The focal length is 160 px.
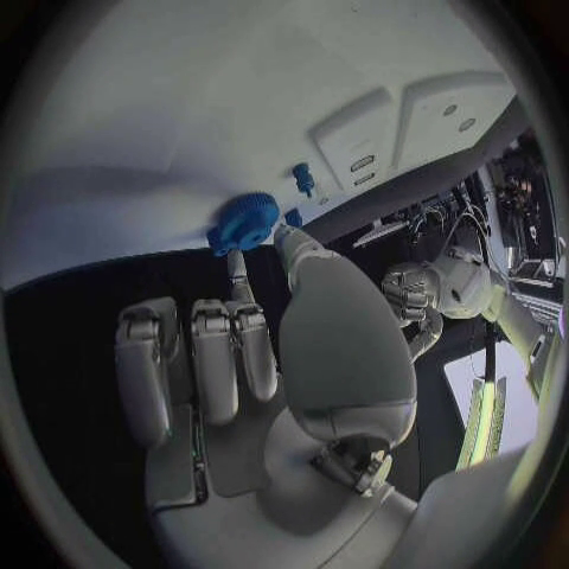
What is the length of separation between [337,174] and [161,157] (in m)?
0.130

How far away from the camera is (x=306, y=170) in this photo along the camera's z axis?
11.1 cm

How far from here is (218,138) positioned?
6.2 cm

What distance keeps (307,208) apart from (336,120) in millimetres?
130

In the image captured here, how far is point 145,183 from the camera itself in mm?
62

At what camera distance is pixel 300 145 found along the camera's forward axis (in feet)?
0.293

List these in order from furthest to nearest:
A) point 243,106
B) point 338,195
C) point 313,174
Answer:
point 338,195 > point 313,174 > point 243,106

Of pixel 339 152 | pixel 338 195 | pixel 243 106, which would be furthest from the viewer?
pixel 338 195

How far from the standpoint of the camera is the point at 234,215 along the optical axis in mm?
124

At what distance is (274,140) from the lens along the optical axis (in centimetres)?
7.9

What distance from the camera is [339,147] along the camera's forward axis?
88 millimetres

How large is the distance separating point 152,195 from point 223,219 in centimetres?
6.2

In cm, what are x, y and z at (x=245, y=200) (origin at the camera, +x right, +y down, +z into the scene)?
(-2.8, -5.5, 12.3)

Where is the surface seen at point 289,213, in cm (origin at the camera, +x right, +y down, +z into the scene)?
(1.3, -6.9, 19.0)

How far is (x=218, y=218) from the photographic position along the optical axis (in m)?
0.140

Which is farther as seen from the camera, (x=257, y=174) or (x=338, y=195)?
(x=338, y=195)

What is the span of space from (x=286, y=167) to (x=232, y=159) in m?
0.043

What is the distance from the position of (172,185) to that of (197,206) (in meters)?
0.032

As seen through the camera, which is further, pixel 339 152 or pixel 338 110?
pixel 339 152

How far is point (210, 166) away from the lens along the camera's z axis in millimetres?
78

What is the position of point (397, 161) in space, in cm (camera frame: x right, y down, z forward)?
(12.2, -10.2, 12.1)

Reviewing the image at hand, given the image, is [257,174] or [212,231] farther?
[212,231]
